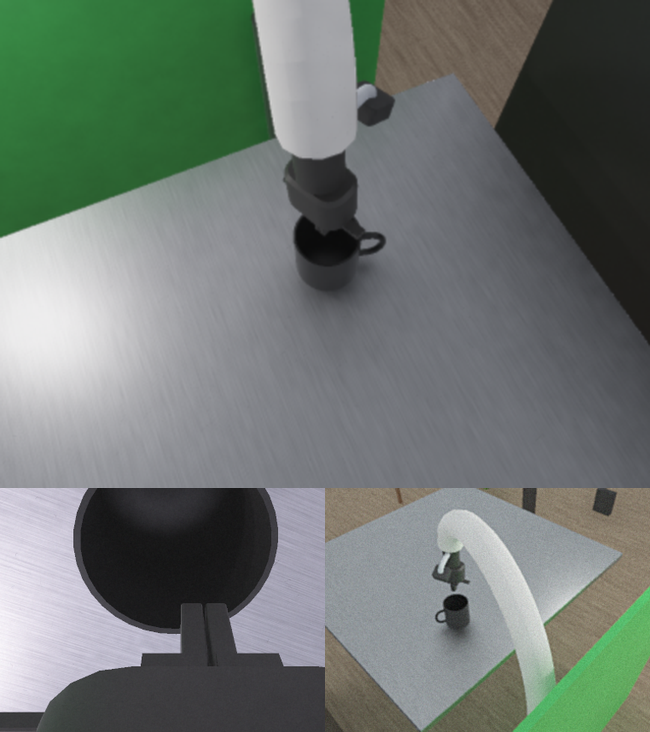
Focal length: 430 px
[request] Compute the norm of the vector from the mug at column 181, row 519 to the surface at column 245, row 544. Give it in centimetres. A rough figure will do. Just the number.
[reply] 6
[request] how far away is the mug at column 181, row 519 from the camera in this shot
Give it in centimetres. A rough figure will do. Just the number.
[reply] 27
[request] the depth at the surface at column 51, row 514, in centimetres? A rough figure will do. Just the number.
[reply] 27
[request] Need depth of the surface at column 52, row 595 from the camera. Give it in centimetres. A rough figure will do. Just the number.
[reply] 30
